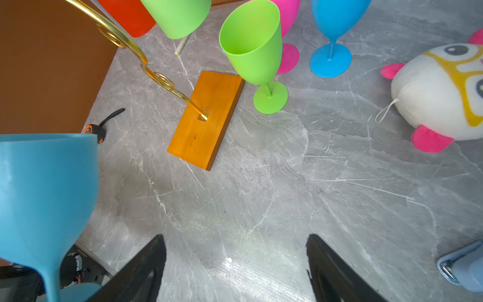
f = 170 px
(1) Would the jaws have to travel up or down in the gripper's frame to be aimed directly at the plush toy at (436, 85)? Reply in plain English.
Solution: In the gripper's own frame, the vertical direction toward the plush toy at (436, 85) is up.
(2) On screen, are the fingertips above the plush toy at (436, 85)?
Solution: No.
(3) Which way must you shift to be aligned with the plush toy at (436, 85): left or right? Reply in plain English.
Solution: Horizontally, the plush toy at (436, 85) is offset from the gripper to the right.
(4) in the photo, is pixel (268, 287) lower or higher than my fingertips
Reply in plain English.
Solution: Pixel (268, 287) is lower in the photo.
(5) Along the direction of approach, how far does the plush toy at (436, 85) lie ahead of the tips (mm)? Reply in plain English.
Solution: Depth-wise, along the approach, the plush toy at (436, 85) lies in front of the fingers by 152 mm.
